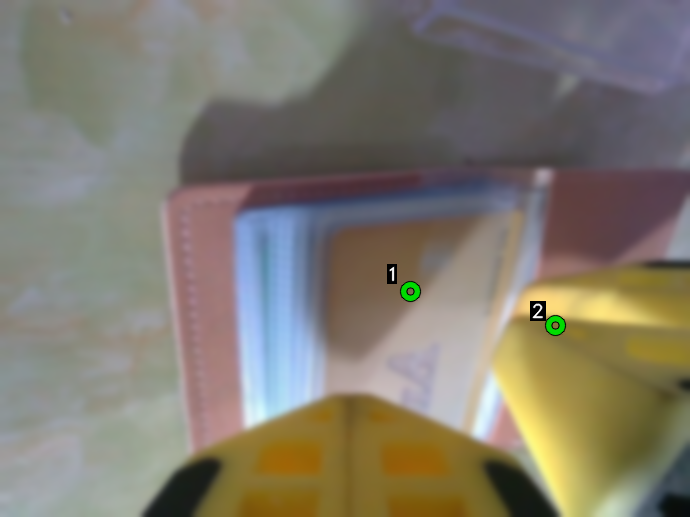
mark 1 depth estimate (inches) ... 3.9
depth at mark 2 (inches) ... 3.4
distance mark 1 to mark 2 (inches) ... 1.2
